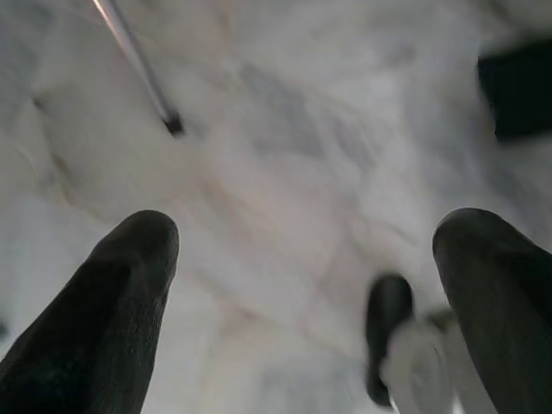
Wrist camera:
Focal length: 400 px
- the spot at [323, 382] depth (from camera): 23.6 inches
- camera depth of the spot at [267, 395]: 23.8 inches
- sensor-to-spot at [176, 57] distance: 27.2 inches
